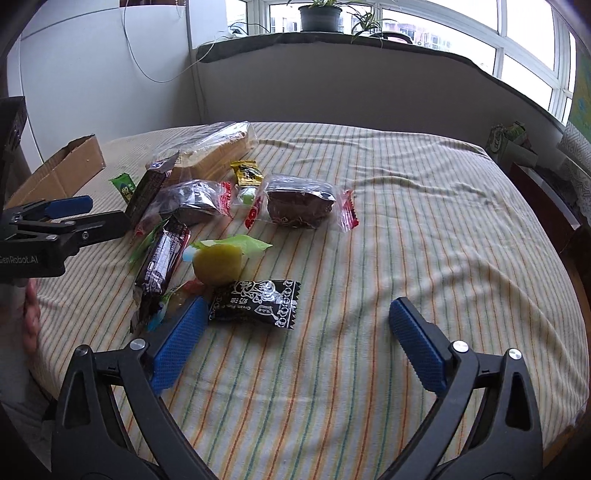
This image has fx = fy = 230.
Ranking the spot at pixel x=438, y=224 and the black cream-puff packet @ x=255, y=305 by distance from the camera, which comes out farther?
The spot at pixel x=438, y=224.
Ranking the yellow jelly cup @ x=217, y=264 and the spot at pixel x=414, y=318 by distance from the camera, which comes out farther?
The yellow jelly cup @ x=217, y=264.
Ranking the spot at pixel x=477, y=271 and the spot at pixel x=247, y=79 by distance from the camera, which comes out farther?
The spot at pixel x=247, y=79.
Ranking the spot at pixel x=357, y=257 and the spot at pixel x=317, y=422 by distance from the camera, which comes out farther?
The spot at pixel x=357, y=257.
